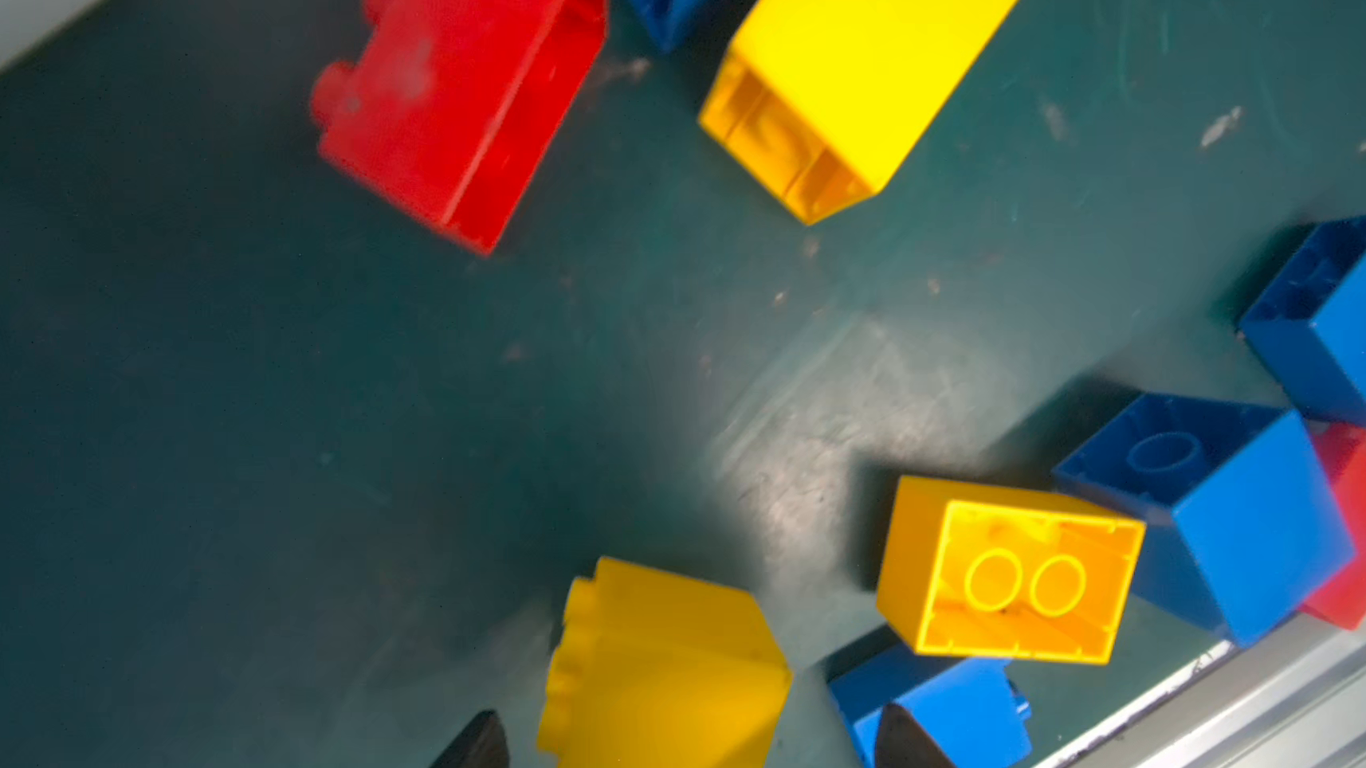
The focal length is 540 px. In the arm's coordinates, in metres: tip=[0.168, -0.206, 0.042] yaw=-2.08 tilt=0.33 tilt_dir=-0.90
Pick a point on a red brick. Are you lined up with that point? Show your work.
Red brick: pixel (464, 70)
Spot straight below the gripper: (681, 691)
Gap right in the image ~ -0.031 m
Gap up in the image ~ 0.097 m
Image right, in the arm's axes = (cos(yaw), sin(yaw)) = (cos(-2.08), sin(-2.08)) = (-0.487, -0.873)
Image up, in the arm's axes = (-sin(yaw), cos(yaw)) = (0.873, -0.487)
Move = gap right * image right + gap up * image up = -0.031 * (-0.487, -0.873) + 0.097 * (0.873, -0.487) = (0.100, -0.020) m
Goal = tip + move = (0.168, -0.206) + (0.100, -0.020) = (0.268, -0.226) m
Distance to move = sqrt(0.100**2 + (-0.020)**2) = 0.102 m
Lined up (within 0.02 m)? 0.102 >= 0.02, so no
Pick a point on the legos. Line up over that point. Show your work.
Legos: pixel (868, 46)
Spot straight below the gripper: (681, 691)
Gap right in the image ~ 0.030 m
Gap up in the image ~ 0.104 m
Image right, in the arm's axes = (cos(yaw), sin(yaw)) = (cos(-2.08), sin(-2.08)) = (-0.487, -0.873)
Image up, in the arm's axes = (-sin(yaw), cos(yaw)) = (0.873, -0.487)
Move = gap right * image right + gap up * image up = 0.030 * (-0.487, -0.873) + 0.104 * (0.873, -0.487) = (0.076, -0.077) m
Goal = tip + move = (0.168, -0.206) + (0.076, -0.077) = (0.244, -0.283) m
Distance to move = sqrt(0.076**2 + (-0.077)**2) = 0.108 m
Lined up before the move (within 0.02 m)? 0.108 >= 0.02, so no
